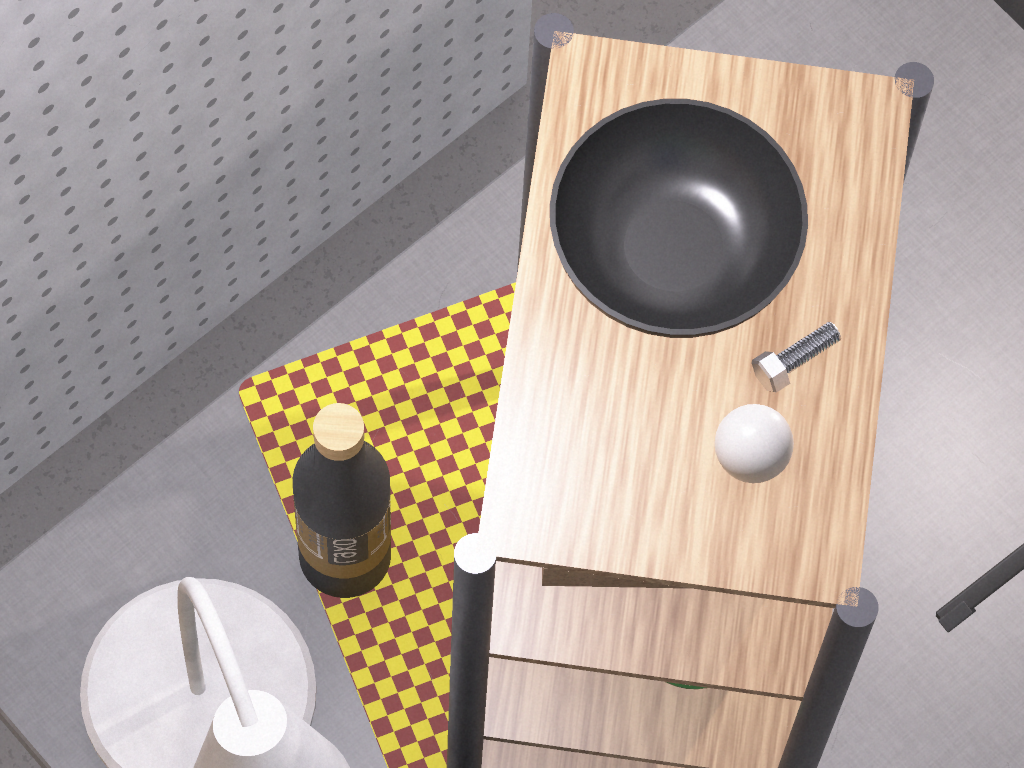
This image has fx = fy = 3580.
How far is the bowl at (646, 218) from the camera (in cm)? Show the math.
Physical span ≈ 13.1 cm
Opposite edges: (550, 218), (807, 218)
Span in the image = 807 - 550 = 257 px
Distance from the camera = focal length * physical span / span in the image = 3580 * 13.1 / 257 = 182.5 cm
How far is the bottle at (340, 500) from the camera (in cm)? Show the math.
Physical span ≈ 5.9 cm
Opposite edges: (294, 502), (390, 498)
Span in the image = sqrt((390 - 294)^2 + (502 - 498)^2) = 96 px
Distance from the camera = focal length * physical span / span in the image = 3580 * 5.9 / 96 = 220.0 cm
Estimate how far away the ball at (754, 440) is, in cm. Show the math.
Physical span ≈ 3.9 cm
Opposite edges: (741, 480), (766, 406)
Span in the image = sqrt((766 - 741)^2 + (480 - 406)^2) = 78 px
Distance from the camera = focal length * physical span / span in the image = 3580 * 3.9 / 78 = 179.0 cm
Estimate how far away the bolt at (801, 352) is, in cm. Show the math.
Physical span ≈ 4.9 cm
Opposite edges: (758, 379), (837, 330)
Span in the image = sqrt((837 - 758)^2 + (379 - 330)^2) = 93 px
Distance from the camera = focal length * physical span / span in the image = 3580 * 4.9 / 93 = 188.6 cm
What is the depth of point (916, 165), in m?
2.436
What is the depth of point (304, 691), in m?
2.269
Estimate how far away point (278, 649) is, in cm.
227.9
